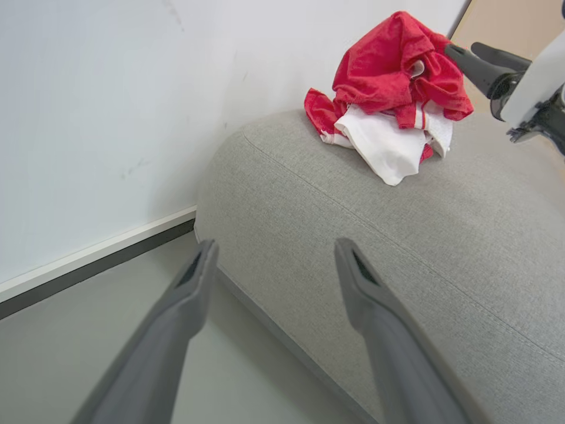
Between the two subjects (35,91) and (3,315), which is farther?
(3,315)

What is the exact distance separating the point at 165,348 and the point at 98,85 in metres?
0.409

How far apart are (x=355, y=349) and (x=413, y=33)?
0.385 meters

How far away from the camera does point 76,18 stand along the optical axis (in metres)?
0.301

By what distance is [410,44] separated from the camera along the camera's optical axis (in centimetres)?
35.0

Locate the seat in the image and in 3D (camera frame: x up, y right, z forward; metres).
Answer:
(422, 247), at (-0.040, 0.154, 0.322)

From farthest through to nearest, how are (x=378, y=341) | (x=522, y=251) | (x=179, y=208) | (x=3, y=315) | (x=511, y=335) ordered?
1. (x=179, y=208)
2. (x=3, y=315)
3. (x=522, y=251)
4. (x=511, y=335)
5. (x=378, y=341)

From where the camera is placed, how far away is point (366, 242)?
332 mm

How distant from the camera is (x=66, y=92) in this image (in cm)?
33.3

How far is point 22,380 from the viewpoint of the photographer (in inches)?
14.19

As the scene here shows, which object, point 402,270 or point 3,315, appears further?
point 3,315

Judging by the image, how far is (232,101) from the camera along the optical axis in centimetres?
56.3

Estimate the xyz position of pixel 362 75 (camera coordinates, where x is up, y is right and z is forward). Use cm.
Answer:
(18.0, 10.6, 38.8)

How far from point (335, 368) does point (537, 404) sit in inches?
8.55

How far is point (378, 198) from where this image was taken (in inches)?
13.97

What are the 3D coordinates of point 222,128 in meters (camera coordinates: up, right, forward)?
(0.170, -0.121, 0.583)

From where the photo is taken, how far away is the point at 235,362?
0.478 m

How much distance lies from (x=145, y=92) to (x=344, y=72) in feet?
0.931
